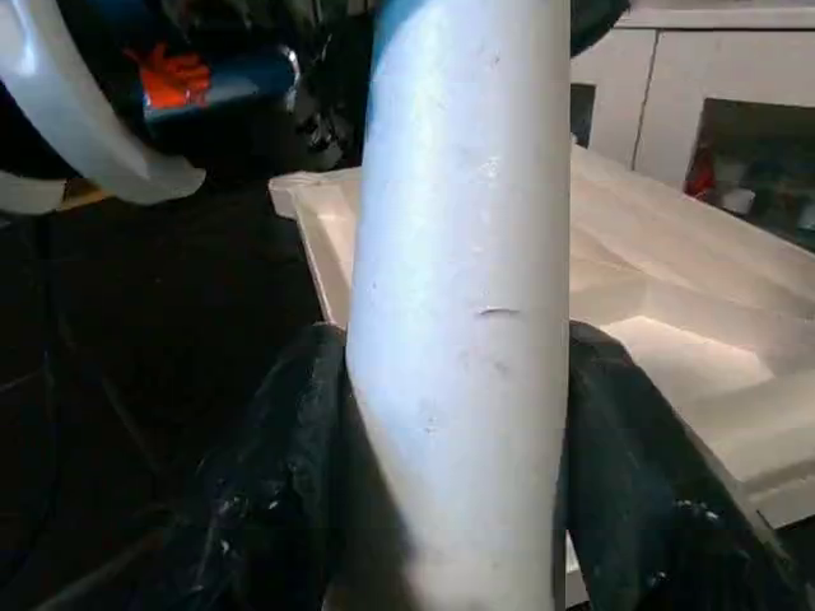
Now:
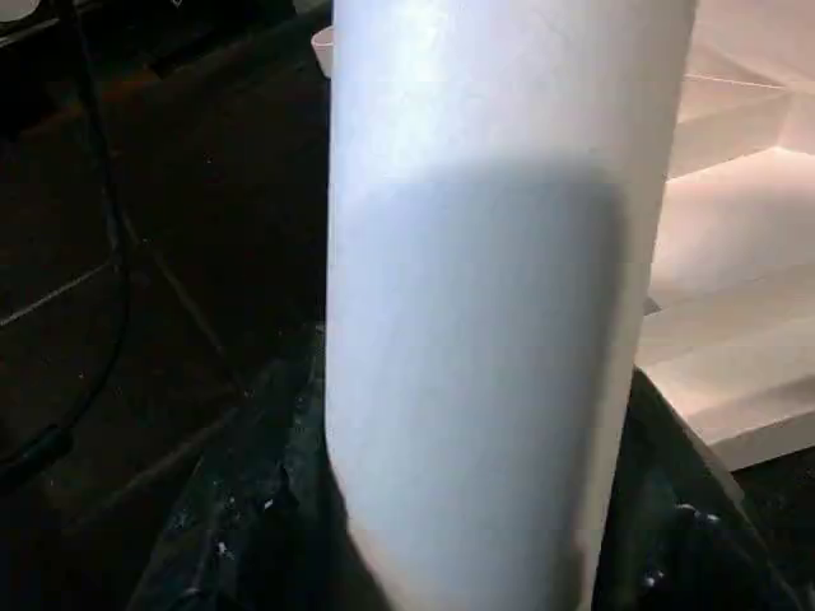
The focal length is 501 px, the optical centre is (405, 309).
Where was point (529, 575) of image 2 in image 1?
out of view
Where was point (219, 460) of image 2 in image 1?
on the gripper
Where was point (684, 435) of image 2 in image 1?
on the gripper
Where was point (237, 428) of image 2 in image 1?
on the gripper
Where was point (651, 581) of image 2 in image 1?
on the gripper
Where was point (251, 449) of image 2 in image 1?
on the gripper
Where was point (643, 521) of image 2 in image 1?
on the gripper
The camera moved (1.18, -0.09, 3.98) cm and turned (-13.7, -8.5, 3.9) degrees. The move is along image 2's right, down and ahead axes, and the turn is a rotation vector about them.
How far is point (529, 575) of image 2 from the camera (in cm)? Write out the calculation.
Match in image 1: out of view, so can't triangulate
Estimated depth: about 7.3 cm
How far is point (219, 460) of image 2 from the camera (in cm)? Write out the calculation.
Match in image 1: it moves with the camera, so can't triangulate
Estimated depth: about 6.8 cm
